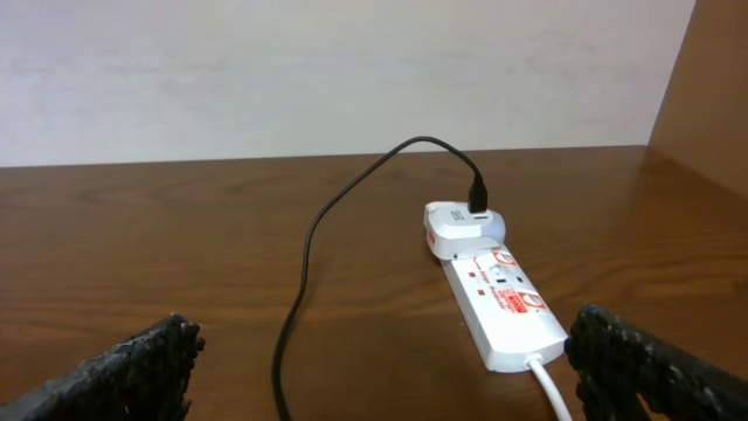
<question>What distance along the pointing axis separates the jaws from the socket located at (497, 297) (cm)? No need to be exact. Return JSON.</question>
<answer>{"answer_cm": 18}</answer>
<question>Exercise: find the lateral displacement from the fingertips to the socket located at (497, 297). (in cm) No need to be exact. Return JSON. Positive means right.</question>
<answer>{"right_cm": 10}</answer>
